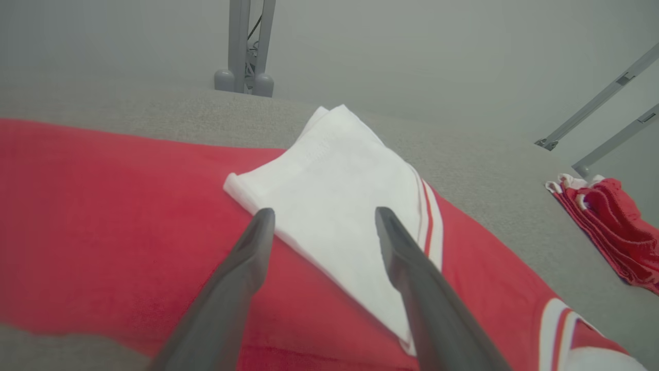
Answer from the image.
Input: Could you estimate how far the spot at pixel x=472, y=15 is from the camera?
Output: Around 19.7 inches.
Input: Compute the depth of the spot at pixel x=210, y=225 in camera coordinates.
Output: Around 5.9 inches.
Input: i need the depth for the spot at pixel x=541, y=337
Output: Around 6.8 inches.
